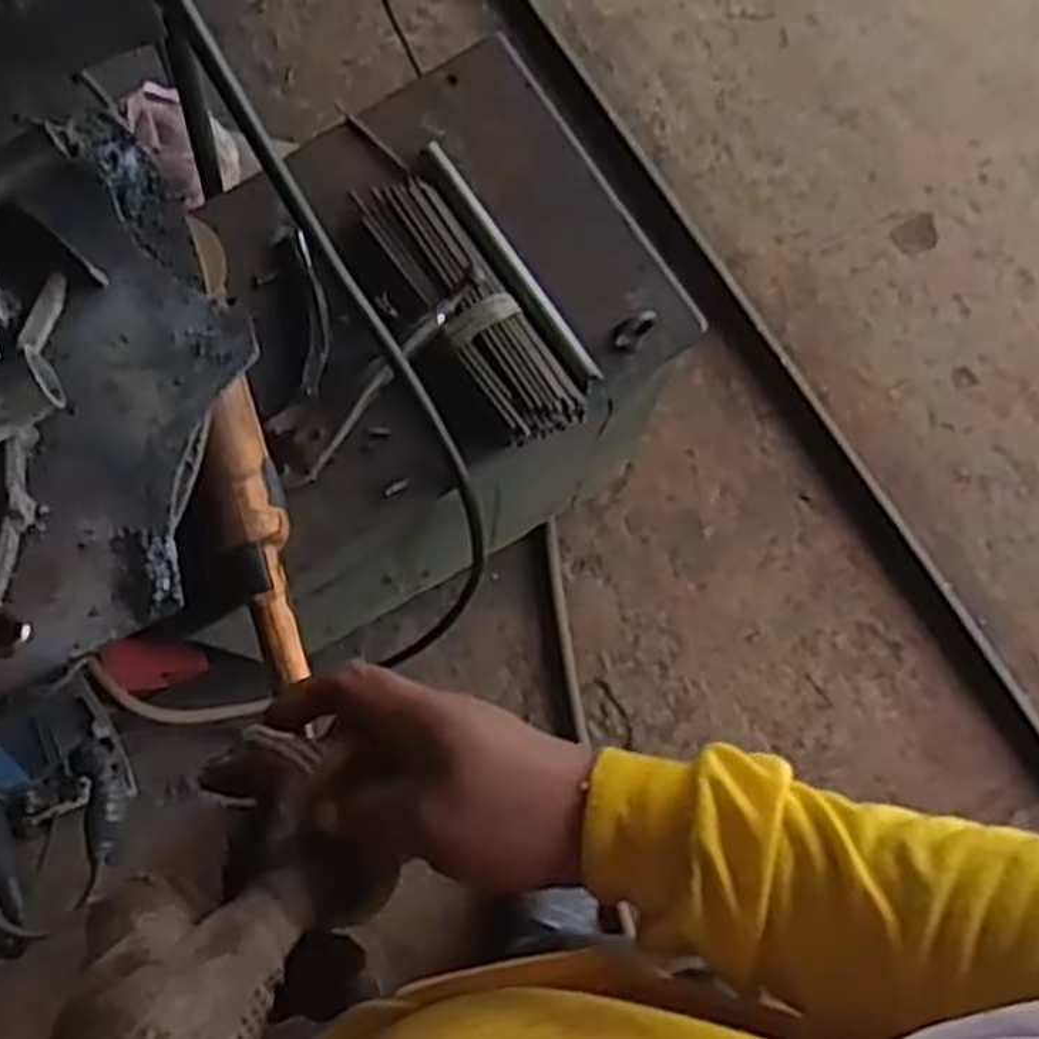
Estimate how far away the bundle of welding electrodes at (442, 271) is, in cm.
80.7
